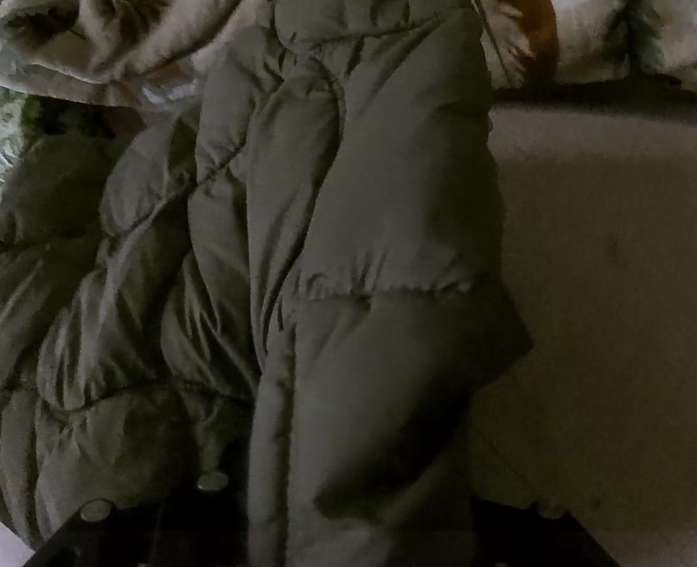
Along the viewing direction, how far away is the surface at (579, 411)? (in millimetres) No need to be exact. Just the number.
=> 179
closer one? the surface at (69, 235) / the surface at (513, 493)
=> surface at (513, 493)
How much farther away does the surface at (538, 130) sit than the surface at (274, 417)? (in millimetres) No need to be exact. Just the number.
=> 187
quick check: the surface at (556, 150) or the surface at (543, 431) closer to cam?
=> surface at (543, 431)
